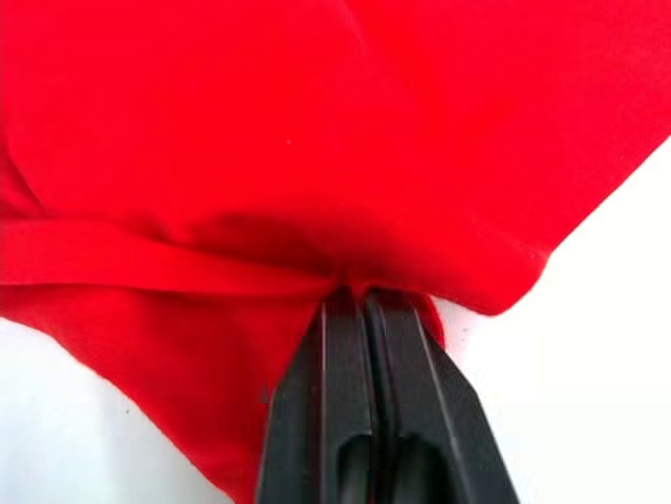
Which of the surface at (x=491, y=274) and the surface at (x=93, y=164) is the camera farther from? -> The surface at (x=93, y=164), it's more distant.
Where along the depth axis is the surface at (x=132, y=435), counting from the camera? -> Around 4.0 inches.
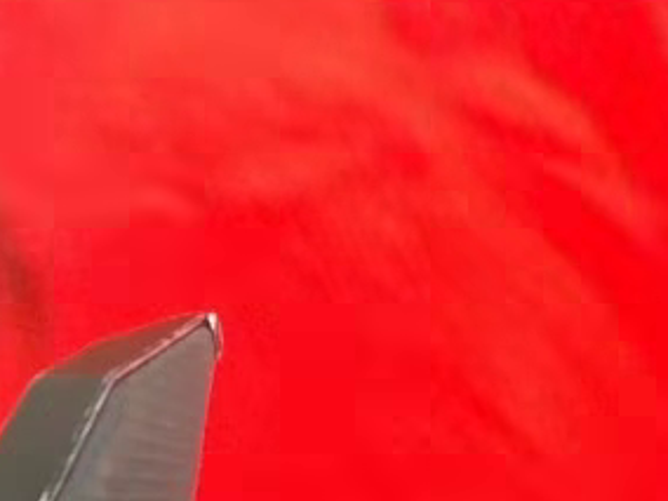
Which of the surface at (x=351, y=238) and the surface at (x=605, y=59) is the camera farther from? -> The surface at (x=605, y=59), it's more distant.
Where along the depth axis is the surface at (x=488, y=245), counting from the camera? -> Around 7.8 inches.
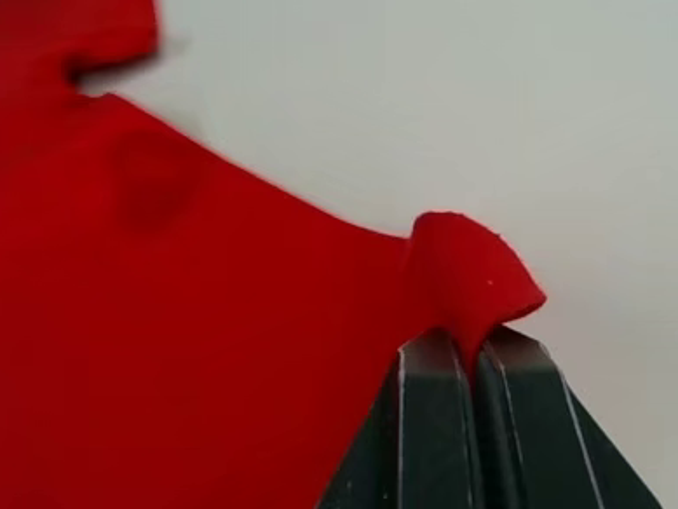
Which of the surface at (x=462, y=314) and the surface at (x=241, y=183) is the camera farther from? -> The surface at (x=241, y=183), it's more distant.
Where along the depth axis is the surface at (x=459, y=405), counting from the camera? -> Around 2.6 inches.
